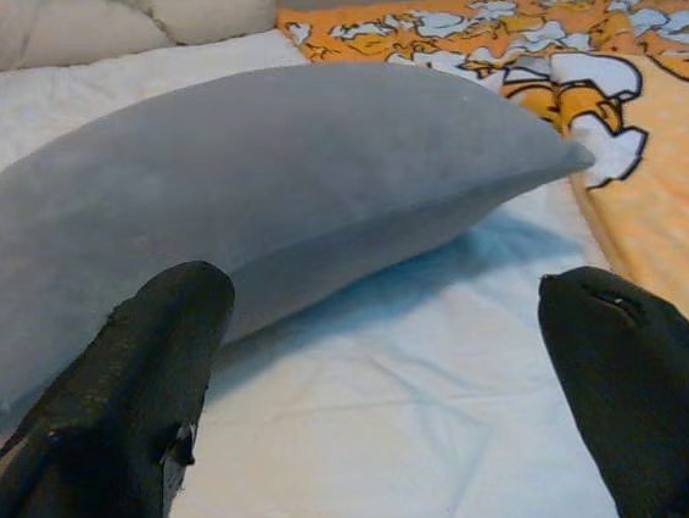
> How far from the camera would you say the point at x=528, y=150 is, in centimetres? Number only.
33.0
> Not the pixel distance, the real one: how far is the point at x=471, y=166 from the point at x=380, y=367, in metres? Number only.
0.142
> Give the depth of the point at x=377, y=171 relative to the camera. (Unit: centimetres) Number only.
29.0
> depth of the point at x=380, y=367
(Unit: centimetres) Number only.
32.6
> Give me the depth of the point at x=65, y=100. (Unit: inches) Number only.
32.0
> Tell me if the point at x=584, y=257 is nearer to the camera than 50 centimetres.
Yes
